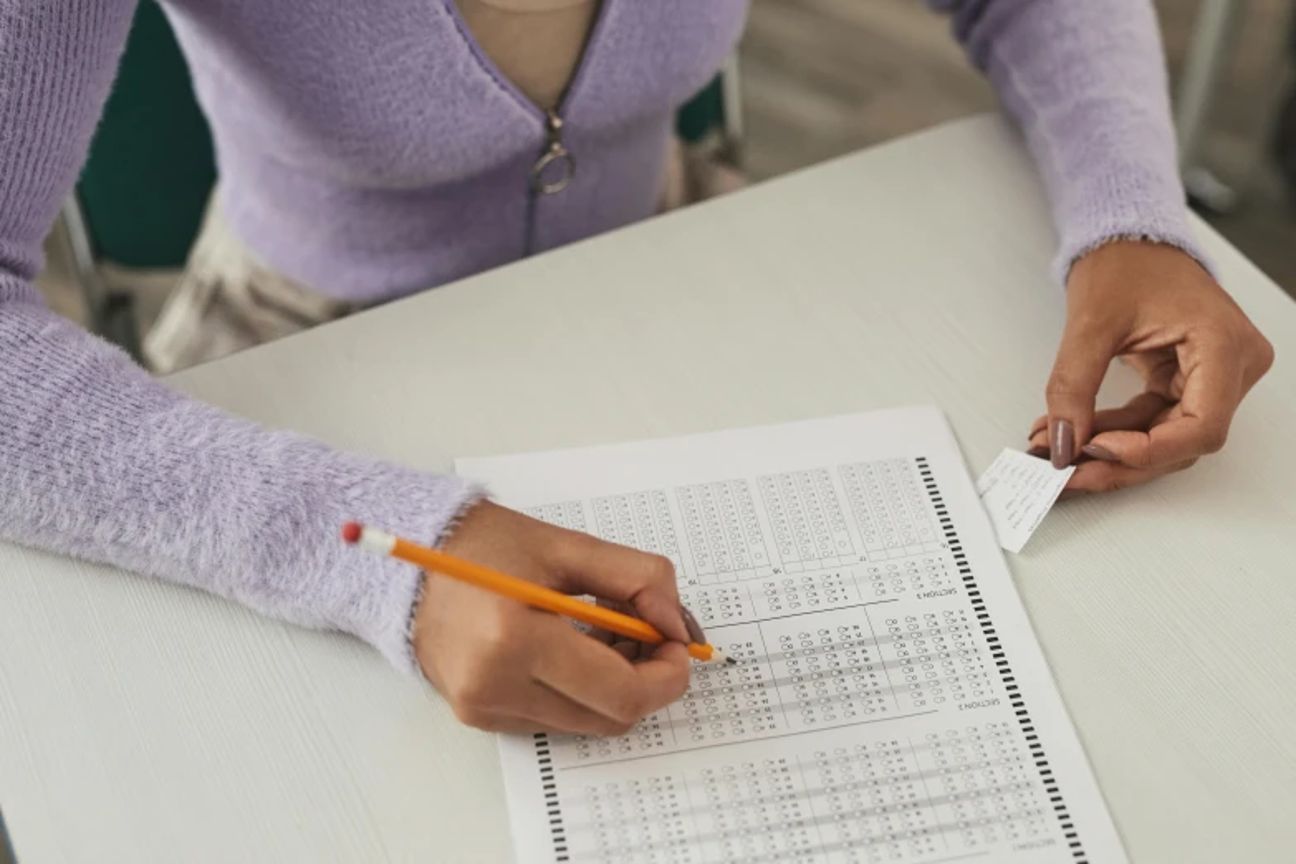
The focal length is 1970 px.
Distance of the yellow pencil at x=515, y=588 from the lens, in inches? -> 31.7
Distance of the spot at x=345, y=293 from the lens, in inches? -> 45.9
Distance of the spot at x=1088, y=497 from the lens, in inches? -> 37.1
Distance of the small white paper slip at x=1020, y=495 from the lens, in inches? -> 36.5
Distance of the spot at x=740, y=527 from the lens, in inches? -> 36.1
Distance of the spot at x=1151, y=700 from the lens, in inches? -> 34.1
